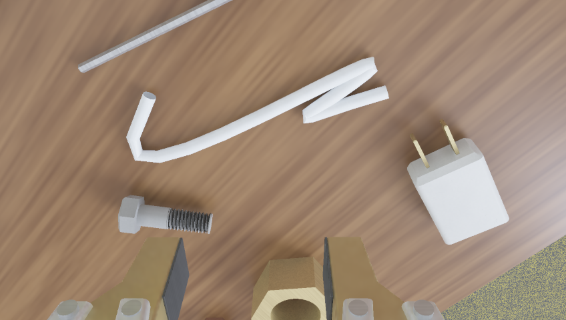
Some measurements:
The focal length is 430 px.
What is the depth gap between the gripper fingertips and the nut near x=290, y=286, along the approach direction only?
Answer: Approx. 4.7 centimeters
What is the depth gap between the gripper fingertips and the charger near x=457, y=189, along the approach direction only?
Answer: Approx. 5.0 centimeters
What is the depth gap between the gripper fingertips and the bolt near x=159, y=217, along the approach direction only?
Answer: Approx. 5.4 centimeters
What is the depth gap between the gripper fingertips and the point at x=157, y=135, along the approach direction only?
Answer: Approx. 6.7 centimeters
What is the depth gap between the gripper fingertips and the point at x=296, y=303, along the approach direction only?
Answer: Approx. 6.3 centimeters
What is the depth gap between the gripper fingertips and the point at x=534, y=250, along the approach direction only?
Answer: Approx. 6.7 centimeters
